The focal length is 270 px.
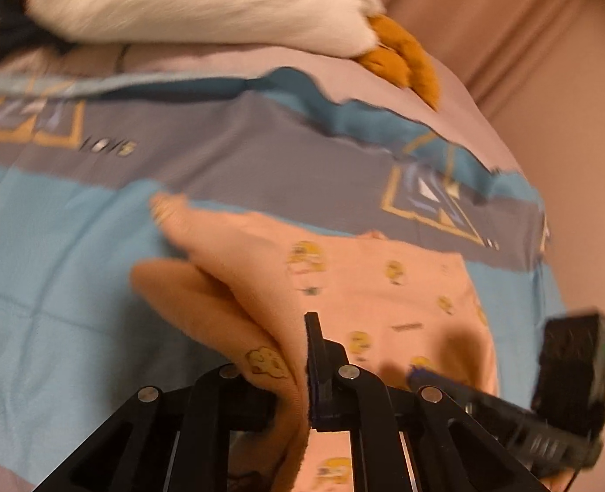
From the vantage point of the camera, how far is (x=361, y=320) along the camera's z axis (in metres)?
0.213

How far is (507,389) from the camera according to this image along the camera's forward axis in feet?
0.823

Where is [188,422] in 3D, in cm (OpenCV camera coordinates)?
(-2.8, 4.4, 5.2)

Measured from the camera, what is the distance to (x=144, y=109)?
0.234 meters

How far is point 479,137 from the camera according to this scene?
0.525m

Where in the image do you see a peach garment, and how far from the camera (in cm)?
(380, 293), 23.6 cm

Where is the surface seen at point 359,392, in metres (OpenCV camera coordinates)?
(0.017, 0.042, 0.068)

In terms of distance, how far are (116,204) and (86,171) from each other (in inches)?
2.56

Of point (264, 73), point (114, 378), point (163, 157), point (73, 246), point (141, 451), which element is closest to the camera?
point (141, 451)

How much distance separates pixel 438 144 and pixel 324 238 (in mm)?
253

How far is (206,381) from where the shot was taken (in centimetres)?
7.1

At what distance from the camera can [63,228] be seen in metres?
0.145

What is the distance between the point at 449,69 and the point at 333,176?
3.550 feet

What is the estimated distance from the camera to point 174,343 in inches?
5.90

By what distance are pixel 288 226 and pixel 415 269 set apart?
5.65 inches

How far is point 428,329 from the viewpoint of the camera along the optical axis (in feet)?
0.783

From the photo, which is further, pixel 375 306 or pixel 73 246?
pixel 375 306

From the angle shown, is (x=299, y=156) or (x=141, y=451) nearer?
(x=141, y=451)
